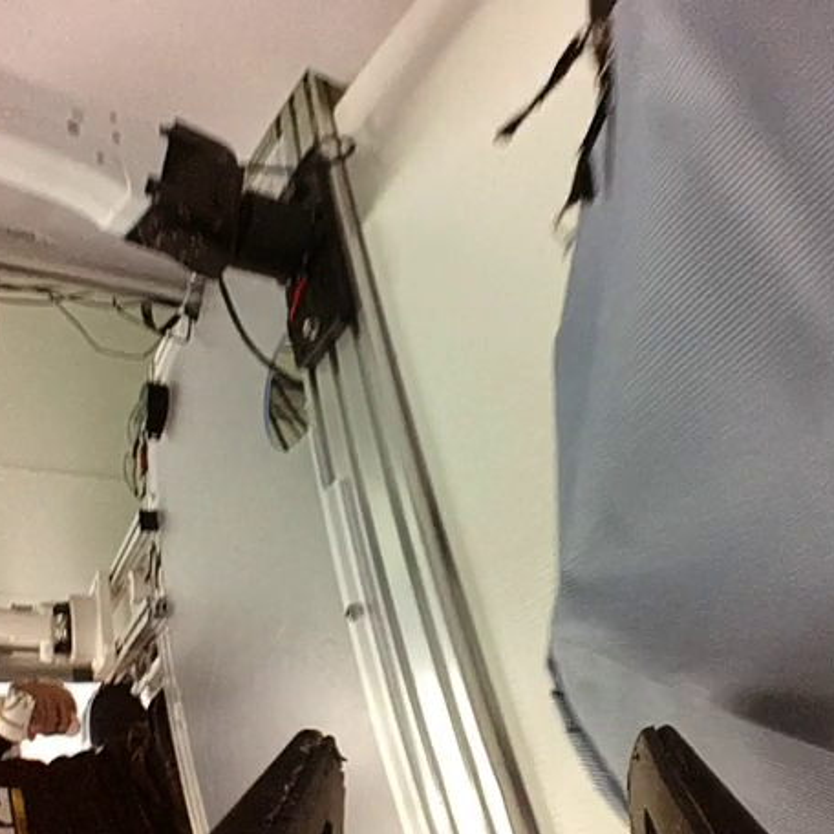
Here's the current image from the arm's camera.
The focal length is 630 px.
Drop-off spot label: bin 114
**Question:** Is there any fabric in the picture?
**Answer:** Yes, there is fabric in the picture.

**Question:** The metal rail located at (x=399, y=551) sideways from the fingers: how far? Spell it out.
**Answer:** five centimetres left

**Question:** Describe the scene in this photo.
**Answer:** The view is tilted and shows a workspace with pale surfaces and a grooved metal rail that has a black device mounted on it. A large piece of blue-grey fabric fills the right side, and the dark tips of a gripper show at the bottom. Cables and other equipment can be seen in the background on the left.

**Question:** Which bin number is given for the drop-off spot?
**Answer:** Bin 114

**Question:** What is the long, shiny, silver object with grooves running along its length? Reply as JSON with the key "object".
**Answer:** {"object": "metal rail"}

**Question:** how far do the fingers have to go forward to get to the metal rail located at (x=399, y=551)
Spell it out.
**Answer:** twenty-two centimetres

